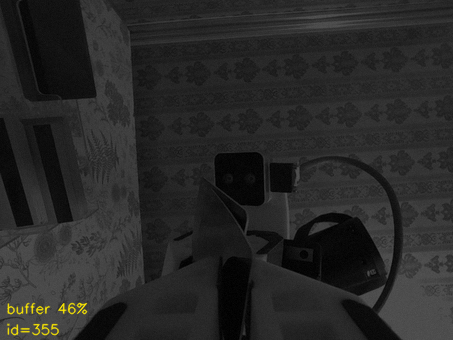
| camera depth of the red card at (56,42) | 229 mm |
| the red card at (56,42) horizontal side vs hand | left |
